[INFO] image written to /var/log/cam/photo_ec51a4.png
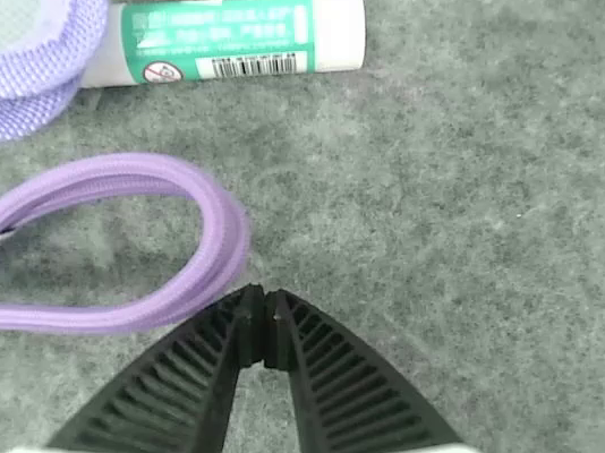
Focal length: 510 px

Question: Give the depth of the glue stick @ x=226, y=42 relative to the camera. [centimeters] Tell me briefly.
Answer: The scene depth at the glue stick @ x=226, y=42 is 12.7 cm.

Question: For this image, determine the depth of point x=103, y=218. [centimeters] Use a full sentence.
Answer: The distance from the camera to point x=103, y=218 comes out to 13.6 cm.

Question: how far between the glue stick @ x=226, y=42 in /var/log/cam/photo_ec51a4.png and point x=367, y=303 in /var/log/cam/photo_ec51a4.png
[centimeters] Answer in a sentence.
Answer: The direct distance between the glue stick @ x=226, y=42 in /var/log/cam/photo_ec51a4.png and point x=367, y=303 in /var/log/cam/photo_ec51a4.png works out to 7.5 cm.

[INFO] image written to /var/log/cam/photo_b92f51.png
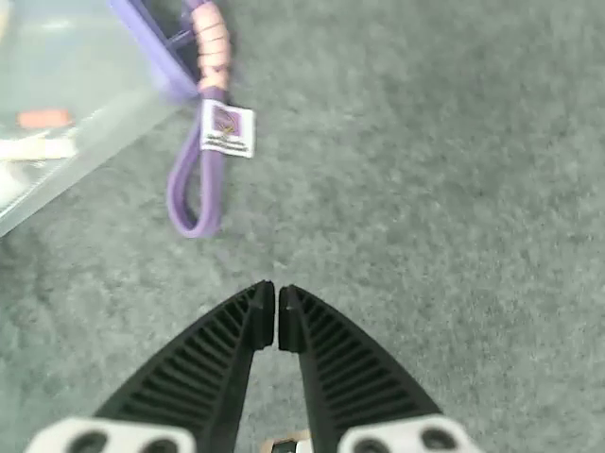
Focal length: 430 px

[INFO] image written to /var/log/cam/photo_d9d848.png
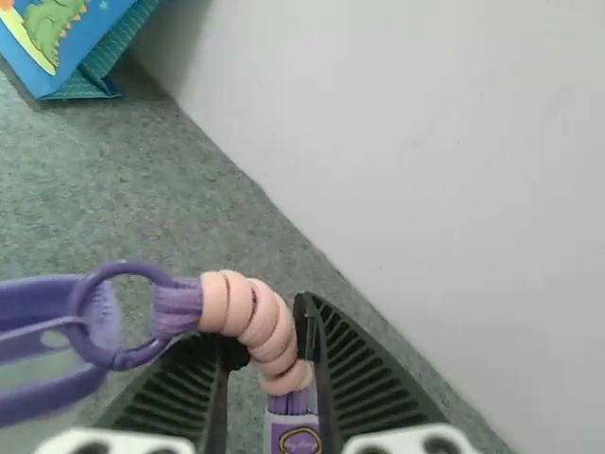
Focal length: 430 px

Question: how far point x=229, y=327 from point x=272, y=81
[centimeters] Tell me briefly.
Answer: The straight-line distance between point x=229, y=327 and point x=272, y=81 is 32.7 cm.

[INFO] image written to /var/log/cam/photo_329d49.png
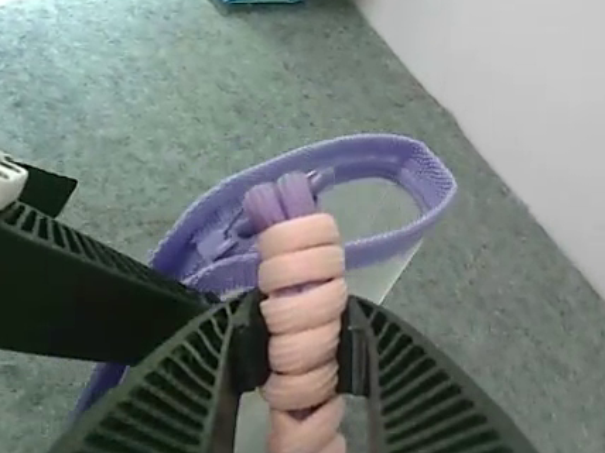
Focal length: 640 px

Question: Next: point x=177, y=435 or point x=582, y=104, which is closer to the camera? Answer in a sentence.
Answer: Between point x=582, y=104 and point x=177, y=435, the nearer to the camera turns out to be point x=177, y=435.

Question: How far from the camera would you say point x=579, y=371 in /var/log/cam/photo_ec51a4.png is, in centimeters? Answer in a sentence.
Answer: Seen from the camera, point x=579, y=371 in /var/log/cam/photo_ec51a4.png lies at a depth of 13.3 cm.

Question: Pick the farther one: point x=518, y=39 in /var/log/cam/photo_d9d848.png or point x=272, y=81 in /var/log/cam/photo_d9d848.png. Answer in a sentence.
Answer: Of point x=518, y=39 in /var/log/cam/photo_d9d848.png and point x=272, y=81 in /var/log/cam/photo_d9d848.png, the one sitting further away is point x=272, y=81 in /var/log/cam/photo_d9d848.png.

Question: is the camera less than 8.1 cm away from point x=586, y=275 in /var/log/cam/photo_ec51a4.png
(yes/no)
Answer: No

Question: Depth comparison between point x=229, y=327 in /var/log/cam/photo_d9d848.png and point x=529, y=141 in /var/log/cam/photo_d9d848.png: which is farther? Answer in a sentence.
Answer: Checking point x=229, y=327 in /var/log/cam/photo_d9d848.png against point x=529, y=141 in /var/log/cam/photo_d9d848.png, the farther from the camera turns out to be point x=529, y=141 in /var/log/cam/photo_d9d848.png.

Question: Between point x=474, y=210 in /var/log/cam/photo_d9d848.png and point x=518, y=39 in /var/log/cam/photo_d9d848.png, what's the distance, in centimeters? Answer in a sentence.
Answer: The vector from point x=474, y=210 in /var/log/cam/photo_d9d848.png to point x=518, y=39 in /var/log/cam/photo_d9d848.png has a length of 12.5 cm.

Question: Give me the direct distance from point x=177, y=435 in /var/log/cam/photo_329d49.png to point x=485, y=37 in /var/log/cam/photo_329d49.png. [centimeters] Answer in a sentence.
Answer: The actual distance between point x=177, y=435 in /var/log/cam/photo_329d49.png and point x=485, y=37 in /var/log/cam/photo_329d49.png is close to 49.8 cm.

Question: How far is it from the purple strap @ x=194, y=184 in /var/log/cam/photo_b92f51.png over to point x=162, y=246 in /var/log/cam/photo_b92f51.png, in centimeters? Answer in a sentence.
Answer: Measured point to point, the purple strap @ x=194, y=184 in /var/log/cam/photo_b92f51.png and point x=162, y=246 in /var/log/cam/photo_b92f51.png are 4.3 cm apart.

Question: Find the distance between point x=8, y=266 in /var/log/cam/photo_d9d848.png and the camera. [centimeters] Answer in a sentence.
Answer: From where the picture was taken, point x=8, y=266 in /var/log/cam/photo_d9d848.png is about 29.6 cm away.

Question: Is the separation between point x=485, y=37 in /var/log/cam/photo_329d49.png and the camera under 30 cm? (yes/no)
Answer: No

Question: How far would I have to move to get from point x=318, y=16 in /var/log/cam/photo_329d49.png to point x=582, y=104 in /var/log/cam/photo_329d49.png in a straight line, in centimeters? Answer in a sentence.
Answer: The distance of point x=318, y=16 in /var/log/cam/photo_329d49.png from point x=582, y=104 in /var/log/cam/photo_329d49.png is about 25.4 cm.

